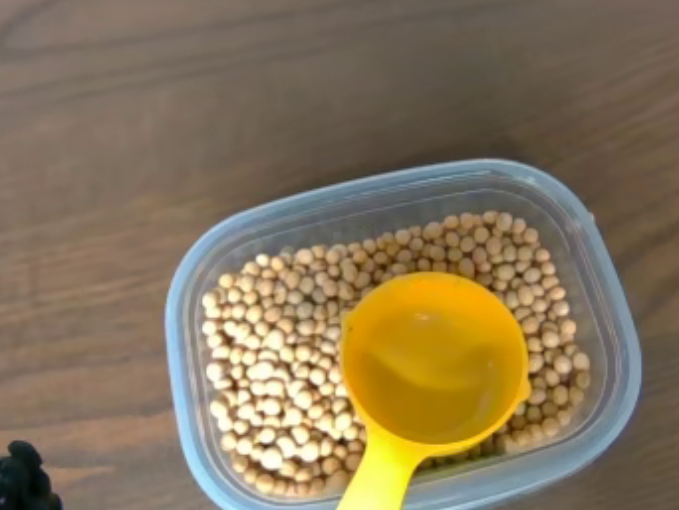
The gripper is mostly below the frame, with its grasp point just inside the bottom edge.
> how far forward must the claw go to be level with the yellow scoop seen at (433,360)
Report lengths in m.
0.125
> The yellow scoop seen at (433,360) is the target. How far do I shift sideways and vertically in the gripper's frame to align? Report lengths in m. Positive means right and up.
(0.029, -0.058)
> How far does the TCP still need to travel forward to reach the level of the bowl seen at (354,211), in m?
0.161
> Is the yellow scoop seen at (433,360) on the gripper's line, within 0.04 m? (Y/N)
N.
